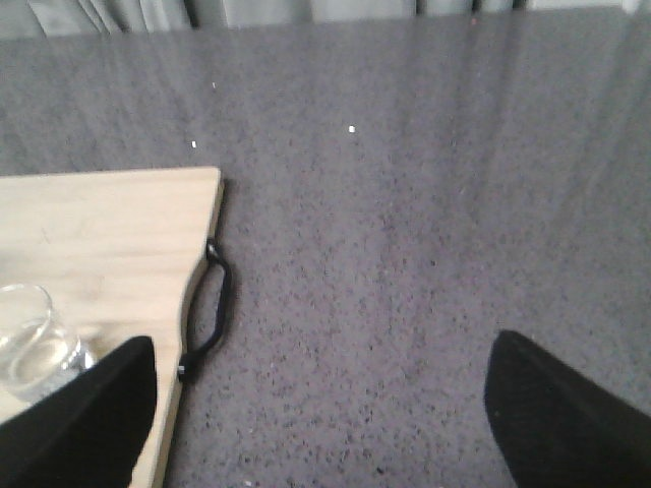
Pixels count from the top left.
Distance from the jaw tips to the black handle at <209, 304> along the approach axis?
Around 214 mm forward.

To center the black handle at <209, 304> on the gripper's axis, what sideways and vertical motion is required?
Move the gripper 82 mm to the left and 99 mm down.

